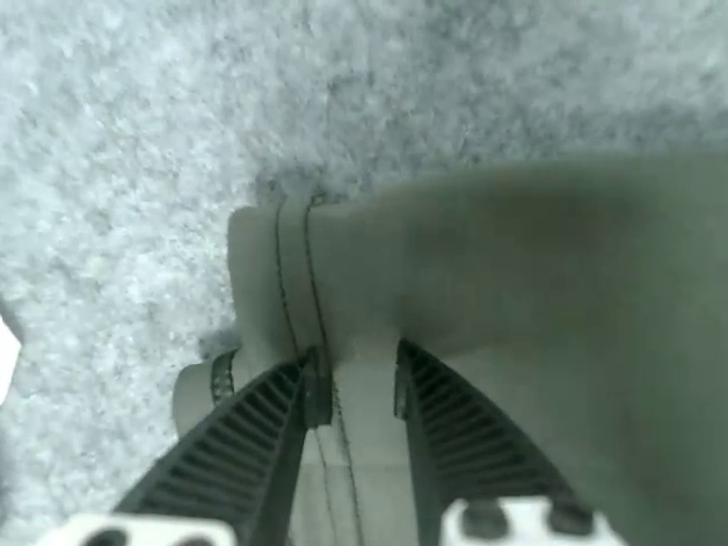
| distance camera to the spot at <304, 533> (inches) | 5.7 |
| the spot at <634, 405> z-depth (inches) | 5.2 |
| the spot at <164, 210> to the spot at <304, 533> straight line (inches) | 3.8 |
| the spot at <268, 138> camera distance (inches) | 5.3 |
